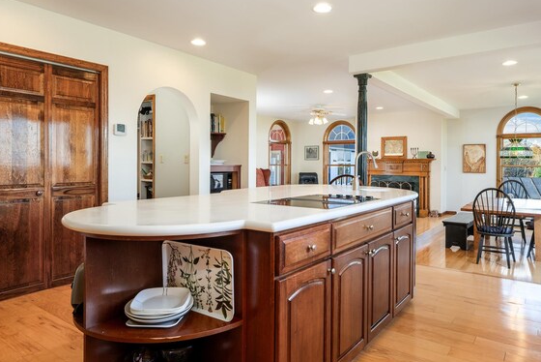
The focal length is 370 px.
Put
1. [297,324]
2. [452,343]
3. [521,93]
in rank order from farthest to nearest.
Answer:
1. [521,93]
2. [452,343]
3. [297,324]

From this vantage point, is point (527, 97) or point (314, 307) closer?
point (314, 307)

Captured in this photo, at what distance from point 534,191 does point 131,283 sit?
8496 millimetres

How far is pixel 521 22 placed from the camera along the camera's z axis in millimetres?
3463

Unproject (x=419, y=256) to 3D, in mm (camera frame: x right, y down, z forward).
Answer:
(1860, 946, 4638)

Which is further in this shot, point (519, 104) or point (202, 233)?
point (519, 104)

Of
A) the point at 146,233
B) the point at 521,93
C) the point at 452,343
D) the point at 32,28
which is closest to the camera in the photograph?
the point at 146,233

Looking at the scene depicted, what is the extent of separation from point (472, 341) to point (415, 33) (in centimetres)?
285

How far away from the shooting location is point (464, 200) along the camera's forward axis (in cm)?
848

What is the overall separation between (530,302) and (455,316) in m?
0.83

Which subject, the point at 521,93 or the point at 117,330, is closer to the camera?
the point at 117,330

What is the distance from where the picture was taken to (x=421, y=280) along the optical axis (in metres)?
3.64

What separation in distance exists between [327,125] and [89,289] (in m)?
9.35

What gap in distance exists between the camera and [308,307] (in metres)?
1.57

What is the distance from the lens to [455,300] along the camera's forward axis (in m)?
3.07

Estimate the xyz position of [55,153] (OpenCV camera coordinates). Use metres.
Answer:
(-1.88, -0.24, 3.27)

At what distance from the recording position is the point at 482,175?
818 cm

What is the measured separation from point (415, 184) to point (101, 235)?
834 cm

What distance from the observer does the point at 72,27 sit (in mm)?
3405

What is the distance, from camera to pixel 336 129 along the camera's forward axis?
1020 centimetres

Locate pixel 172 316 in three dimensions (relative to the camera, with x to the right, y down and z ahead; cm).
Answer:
(-37, 51, 141)

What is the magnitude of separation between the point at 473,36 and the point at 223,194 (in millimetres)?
3001

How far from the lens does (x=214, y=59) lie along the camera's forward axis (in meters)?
4.64
